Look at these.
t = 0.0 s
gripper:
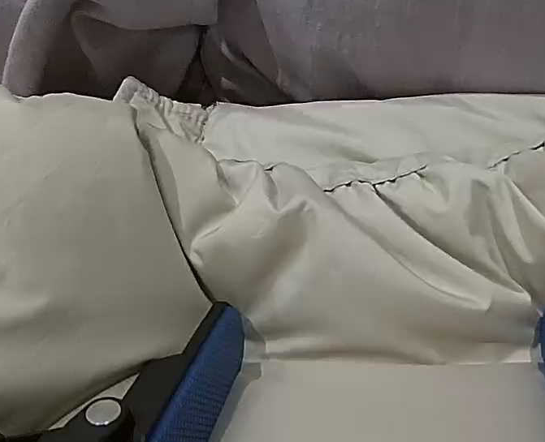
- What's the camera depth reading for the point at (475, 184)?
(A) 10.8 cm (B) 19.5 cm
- A
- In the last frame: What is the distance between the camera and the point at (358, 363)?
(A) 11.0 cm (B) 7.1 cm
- A
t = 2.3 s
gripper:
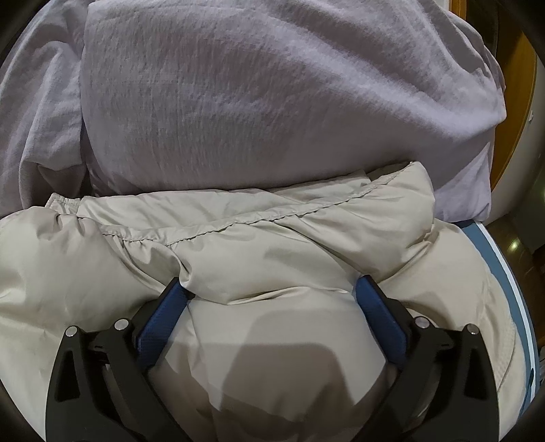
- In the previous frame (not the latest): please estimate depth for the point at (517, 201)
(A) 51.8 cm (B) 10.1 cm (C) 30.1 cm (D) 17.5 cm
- B
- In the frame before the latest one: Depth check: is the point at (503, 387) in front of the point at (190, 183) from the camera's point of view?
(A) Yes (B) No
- A
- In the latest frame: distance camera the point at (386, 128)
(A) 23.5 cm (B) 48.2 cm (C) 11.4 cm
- C
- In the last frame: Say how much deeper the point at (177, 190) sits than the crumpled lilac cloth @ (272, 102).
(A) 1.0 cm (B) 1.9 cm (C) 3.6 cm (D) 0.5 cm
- C
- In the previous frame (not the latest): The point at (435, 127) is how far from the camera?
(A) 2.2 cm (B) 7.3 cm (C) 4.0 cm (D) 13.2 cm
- D
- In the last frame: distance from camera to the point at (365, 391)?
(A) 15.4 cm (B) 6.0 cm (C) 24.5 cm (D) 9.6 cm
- B
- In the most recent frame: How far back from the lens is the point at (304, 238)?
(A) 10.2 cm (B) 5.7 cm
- A
